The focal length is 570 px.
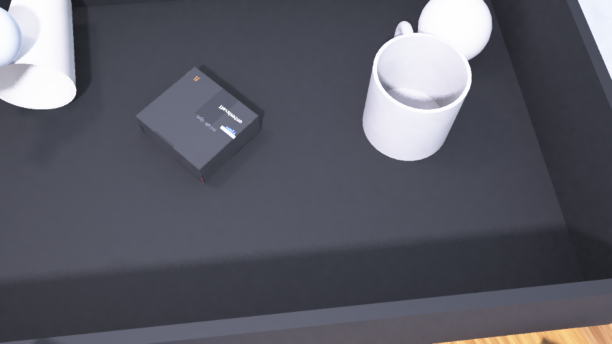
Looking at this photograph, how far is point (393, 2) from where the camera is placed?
25.03 inches

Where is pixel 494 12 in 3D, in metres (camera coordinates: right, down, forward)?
(0.208, -0.175, 0.631)

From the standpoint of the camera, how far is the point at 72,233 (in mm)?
506

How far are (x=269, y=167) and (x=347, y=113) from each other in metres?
0.097

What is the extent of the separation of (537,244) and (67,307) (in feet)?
1.337

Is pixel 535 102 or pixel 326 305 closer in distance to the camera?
pixel 326 305

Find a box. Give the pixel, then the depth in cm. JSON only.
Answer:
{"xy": [199, 123], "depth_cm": 52.5}

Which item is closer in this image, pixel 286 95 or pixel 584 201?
pixel 584 201

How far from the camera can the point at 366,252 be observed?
0.503 m

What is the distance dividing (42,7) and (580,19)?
0.479 meters

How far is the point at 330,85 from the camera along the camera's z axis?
0.583 metres

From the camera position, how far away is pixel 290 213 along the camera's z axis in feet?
1.701

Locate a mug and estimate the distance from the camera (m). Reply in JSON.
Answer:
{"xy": [417, 85], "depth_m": 0.571}

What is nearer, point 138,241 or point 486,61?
point 138,241

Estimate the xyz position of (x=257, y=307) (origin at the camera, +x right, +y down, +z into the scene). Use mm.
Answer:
(-40, 113, 480)

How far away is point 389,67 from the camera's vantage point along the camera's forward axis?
540 millimetres

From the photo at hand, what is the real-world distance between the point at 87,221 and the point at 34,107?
13.6cm

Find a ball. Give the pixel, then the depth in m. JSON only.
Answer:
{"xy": [458, 24], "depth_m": 0.540}

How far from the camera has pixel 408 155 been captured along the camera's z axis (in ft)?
1.759

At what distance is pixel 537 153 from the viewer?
0.552 m
